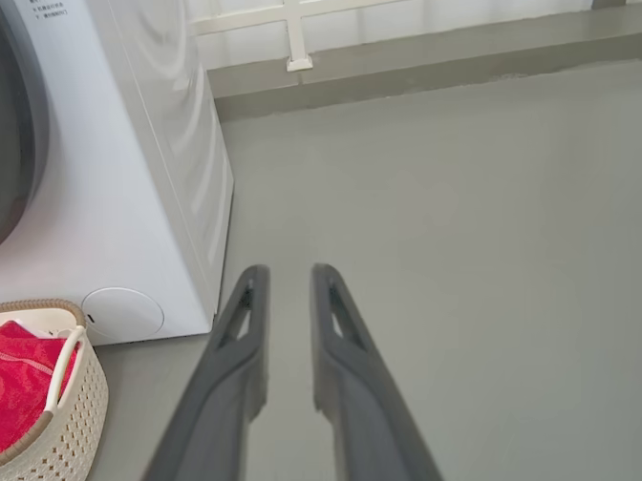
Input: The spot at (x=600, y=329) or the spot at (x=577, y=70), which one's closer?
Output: the spot at (x=600, y=329)
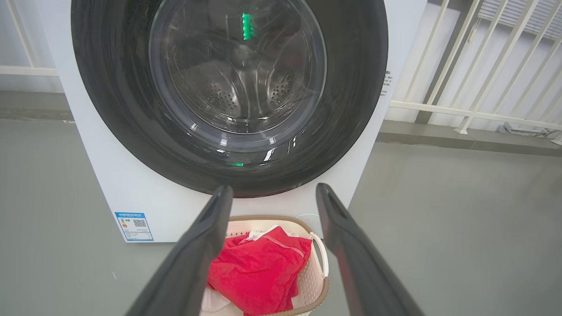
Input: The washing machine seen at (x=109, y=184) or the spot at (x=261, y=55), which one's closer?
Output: the spot at (x=261, y=55)
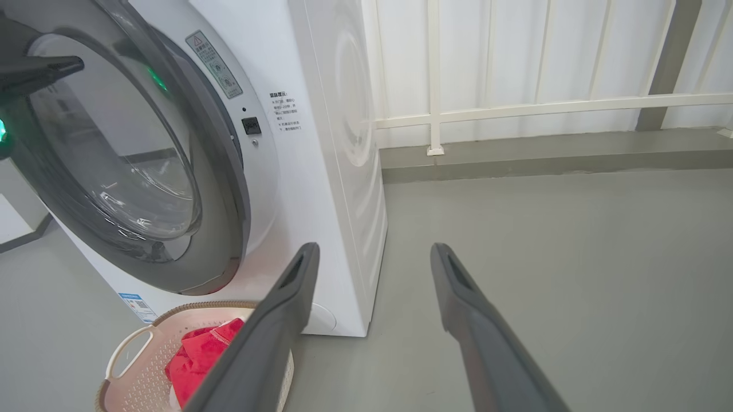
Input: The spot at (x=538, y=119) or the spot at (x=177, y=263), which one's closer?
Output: the spot at (x=177, y=263)
